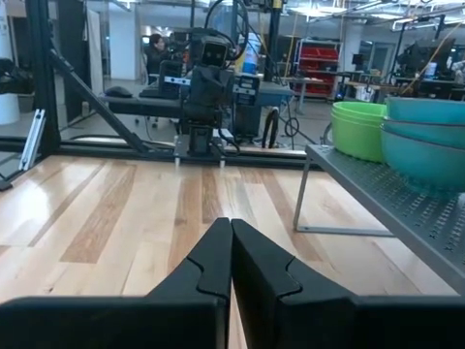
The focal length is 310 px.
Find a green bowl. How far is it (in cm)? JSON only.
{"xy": [356, 137], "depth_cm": 38.6}
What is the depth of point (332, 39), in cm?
377.7
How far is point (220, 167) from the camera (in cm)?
74.7
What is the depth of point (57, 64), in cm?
67.3
